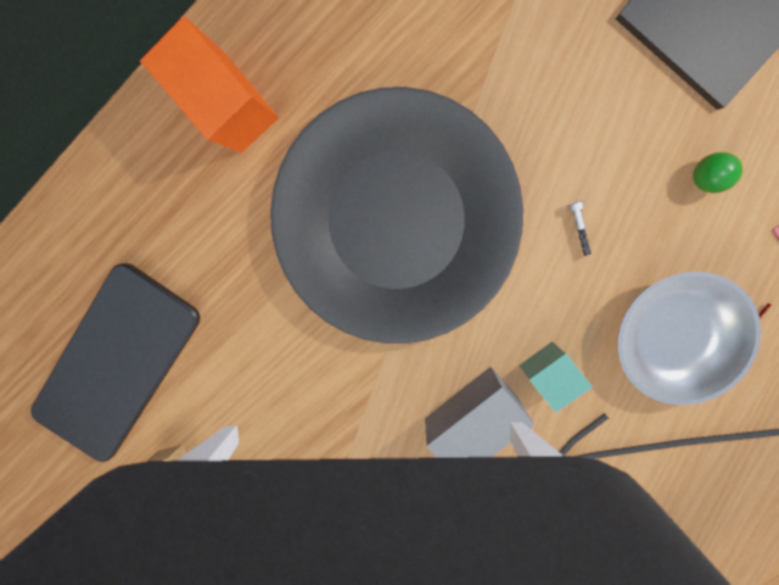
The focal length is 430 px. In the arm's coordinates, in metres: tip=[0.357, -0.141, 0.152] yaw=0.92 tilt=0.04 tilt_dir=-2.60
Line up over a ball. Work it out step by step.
Ball: at (717, 172)
Where the gripper would land: (391, 329)
Gap right in the image: about 0.205 m
Gap up in the image: about 0.099 m
Image right, in the arm's axes = (cos(yaw), sin(yaw)) = (cos(0.92), sin(0.92)) = (0.606, 0.796)
Image up, in the arm's axes = (-sin(yaw), cos(yaw)) = (-0.796, 0.606)
Move = gap right * image right + gap up * image up = 0.205 * (0.606, 0.796) + 0.099 * (-0.796, 0.606) = (0.045, 0.223) m
Target = tip + move = (0.357, -0.141) + (0.045, 0.223) = (0.402, 0.082) m
Distance to move = sqrt(0.045^2 + 0.223^2) = 0.227 m
Lined up before the move (within 0.02 m)? 0.227 >= 0.02, so no
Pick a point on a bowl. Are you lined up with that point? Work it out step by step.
Bowl: at (689, 338)
Where the gripper would land: (391, 329)
Gap right in the image: about 0.209 m
Gap up in the image: about -0.013 m
Image right, in the arm's axes = (cos(yaw), sin(yaw)) = (cos(0.92), sin(0.92)) = (0.606, 0.796)
Image up, in the arm's axes = (-sin(yaw), cos(yaw)) = (-0.796, 0.606)
Move = gap right * image right + gap up * image up = 0.209 * (0.606, 0.796) + (-0.013) * (-0.796, 0.606) = (0.137, 0.158) m
Target = tip + move = (0.357, -0.141) + (0.137, 0.158) = (0.494, 0.017) m
Distance to move = sqrt(0.137^2 + 0.158^2) = 0.209 m
Lined up (within 0.02 m)? 0.209 >= 0.02, so no
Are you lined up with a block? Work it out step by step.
Block: at (475, 419)
Where the gripper would land: (391, 329)
Gap right in the image: about 0.055 m
Gap up in the image: about -0.055 m
Image right, in the arm's axes = (cos(yaw), sin(yaw)) = (cos(0.92), sin(0.92)) = (0.606, 0.796)
Image up, in the arm's axes = (-sin(yaw), cos(yaw)) = (-0.796, 0.606)
Move = gap right * image right + gap up * image up = 0.055 * (0.606, 0.796) + (-0.055) * (-0.796, 0.606) = (0.077, 0.010) m
Target = tip + move = (0.357, -0.141) + (0.077, 0.010) = (0.434, -0.131) m
Distance to move = sqrt(0.077^2 + 0.010^2) = 0.078 m
Lined up (within 0.02 m)? 0.078 >= 0.02, so no
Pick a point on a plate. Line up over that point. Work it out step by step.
Plate: at (397, 215)
Where the gripper would land: (391, 329)
Gap right in the image: about 0.006 m
Gap up in the image: about 0.078 m
Image right, in the arm's axes = (cos(yaw), sin(yaw)) = (cos(0.92), sin(0.92)) = (0.606, 0.796)
Image up, in the arm's axes = (-sin(yaw), cos(yaw)) = (-0.796, 0.606)
Move = gap right * image right + gap up * image up = 0.006 * (0.606, 0.796) + 0.078 * (-0.796, 0.606) = (-0.058, 0.052) m
Target = tip + move = (0.357, -0.141) + (-0.058, 0.052) = (0.299, -0.089) m
Distance to move = sqrt((-0.058)^2 + 0.052^2) = 0.078 m
Lined up before the move (within 0.02 m)? 0.078 >= 0.02, so no
